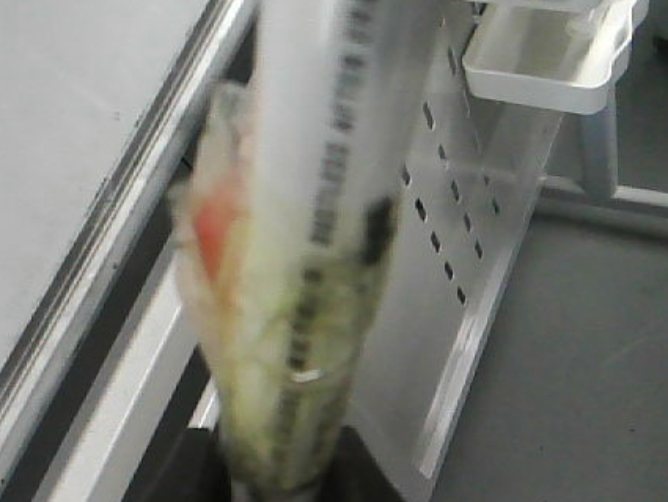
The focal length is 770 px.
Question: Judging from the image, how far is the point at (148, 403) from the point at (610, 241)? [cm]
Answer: The Euclidean distance from the point at (148, 403) to the point at (610, 241) measures 89.7cm.

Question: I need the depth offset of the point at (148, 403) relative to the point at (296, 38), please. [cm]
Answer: The depth of the point at (148, 403) minus the depth of the point at (296, 38) comes out to 19.8cm.

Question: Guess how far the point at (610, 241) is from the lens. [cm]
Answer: The range from the camera to the point at (610, 241) is 105.0cm.

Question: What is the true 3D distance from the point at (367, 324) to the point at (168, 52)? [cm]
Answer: From the point at (367, 324) to the point at (168, 52) it is 17.8cm.

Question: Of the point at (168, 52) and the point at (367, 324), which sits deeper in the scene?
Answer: Measured from the camera, the farther of the point at (168, 52) and the point at (367, 324) is the point at (168, 52).

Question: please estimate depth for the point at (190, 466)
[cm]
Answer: The depth of the point at (190, 466) is 9.5cm.

